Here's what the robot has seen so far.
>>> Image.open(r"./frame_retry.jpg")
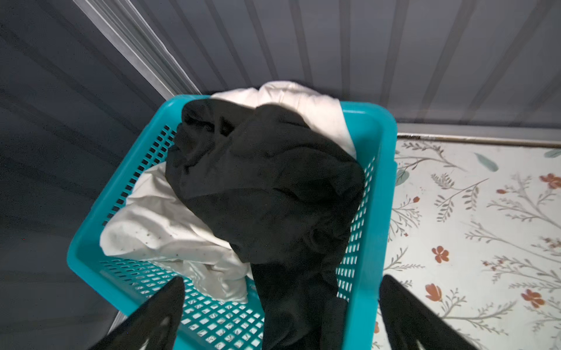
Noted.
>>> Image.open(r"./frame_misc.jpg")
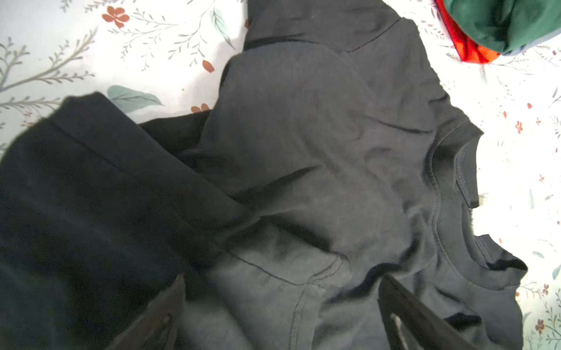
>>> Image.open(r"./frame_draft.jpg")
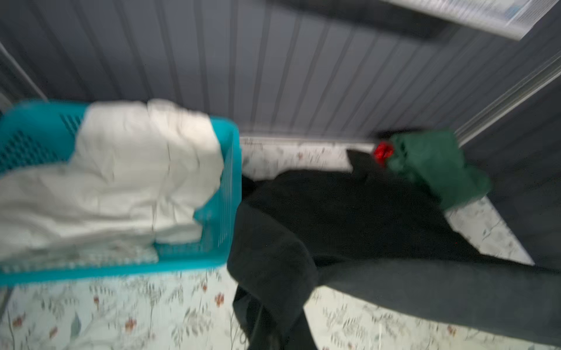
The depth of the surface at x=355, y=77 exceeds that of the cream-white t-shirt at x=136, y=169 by 2.8 in.
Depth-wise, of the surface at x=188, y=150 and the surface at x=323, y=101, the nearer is the surface at x=188, y=150.
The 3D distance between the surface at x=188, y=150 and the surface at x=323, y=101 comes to 13.7 in.
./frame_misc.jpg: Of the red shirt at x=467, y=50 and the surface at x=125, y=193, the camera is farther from the red shirt at x=467, y=50.
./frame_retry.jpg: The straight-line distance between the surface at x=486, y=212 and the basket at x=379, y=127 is 6.4 in.
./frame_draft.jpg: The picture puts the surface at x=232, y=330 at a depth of 12.5 in.
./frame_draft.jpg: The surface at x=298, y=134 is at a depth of 23.7 in.
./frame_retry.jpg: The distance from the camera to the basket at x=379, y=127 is 7.9 in.
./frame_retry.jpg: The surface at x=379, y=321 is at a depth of 8.4 in.
